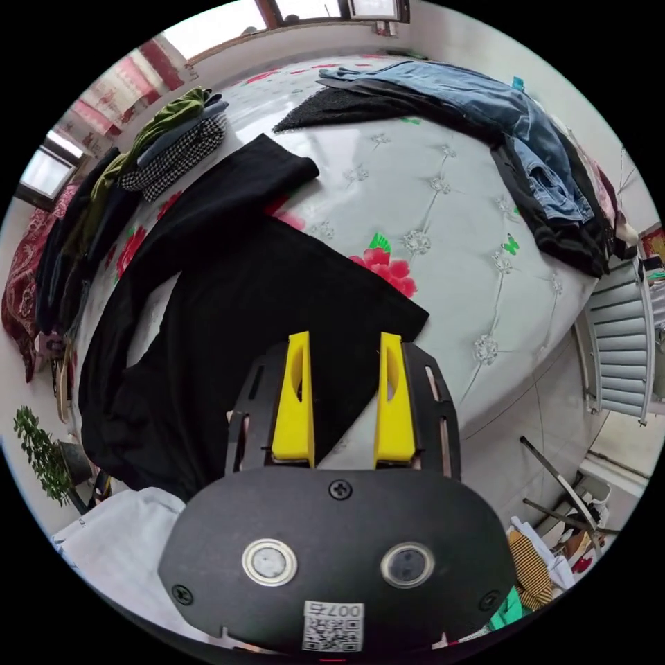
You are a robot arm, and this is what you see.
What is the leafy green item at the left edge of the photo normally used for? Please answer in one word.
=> Decoration
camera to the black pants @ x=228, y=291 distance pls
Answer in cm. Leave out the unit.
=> 21.1
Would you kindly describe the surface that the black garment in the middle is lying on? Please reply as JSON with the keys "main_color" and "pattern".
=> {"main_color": "white", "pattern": "floral"}
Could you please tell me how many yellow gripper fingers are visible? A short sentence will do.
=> There are two yellow gripper fingers.
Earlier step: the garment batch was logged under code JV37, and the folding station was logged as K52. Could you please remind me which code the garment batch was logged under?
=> Batch code JV37
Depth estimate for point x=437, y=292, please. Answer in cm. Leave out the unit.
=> 18.4
